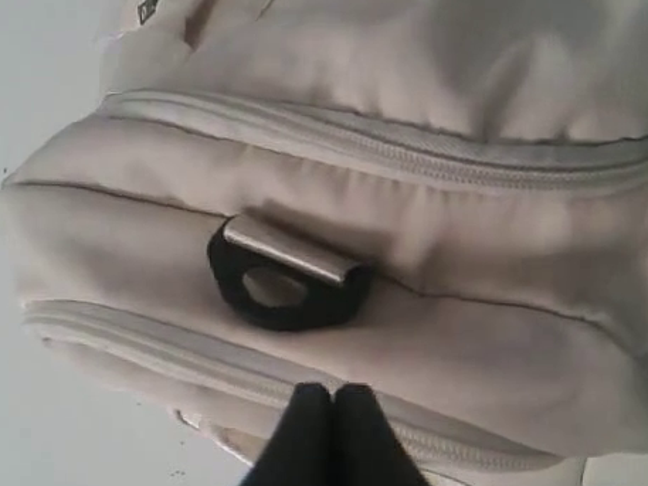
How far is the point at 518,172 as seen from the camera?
15.6 cm

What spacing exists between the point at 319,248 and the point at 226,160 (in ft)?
0.117

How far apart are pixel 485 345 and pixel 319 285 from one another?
0.136 feet

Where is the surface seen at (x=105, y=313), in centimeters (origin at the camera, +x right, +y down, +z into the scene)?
(-6.1, 2.0, 19.5)

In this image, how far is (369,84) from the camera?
0.171 meters

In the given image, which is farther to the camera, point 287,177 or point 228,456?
point 228,456

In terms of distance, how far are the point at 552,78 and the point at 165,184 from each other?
10.6 centimetres

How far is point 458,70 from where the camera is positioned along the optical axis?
16.4cm

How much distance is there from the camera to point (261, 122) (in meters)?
0.179

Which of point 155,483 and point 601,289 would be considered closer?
point 601,289

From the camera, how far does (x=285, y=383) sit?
173mm

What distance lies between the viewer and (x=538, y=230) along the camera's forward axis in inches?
6.31

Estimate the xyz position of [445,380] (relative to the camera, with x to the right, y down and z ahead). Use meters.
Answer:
(0.028, 0.031, 0.158)

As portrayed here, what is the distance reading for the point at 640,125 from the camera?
0.158m

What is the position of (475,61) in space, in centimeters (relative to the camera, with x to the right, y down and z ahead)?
(3.6, -4.3, 16.6)

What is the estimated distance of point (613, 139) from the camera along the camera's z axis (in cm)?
15.8

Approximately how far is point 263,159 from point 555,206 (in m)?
0.073

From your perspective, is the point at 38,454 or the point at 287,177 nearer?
the point at 287,177

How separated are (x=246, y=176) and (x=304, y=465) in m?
0.107

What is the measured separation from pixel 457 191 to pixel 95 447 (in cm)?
32.3

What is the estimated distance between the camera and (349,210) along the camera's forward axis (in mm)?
173
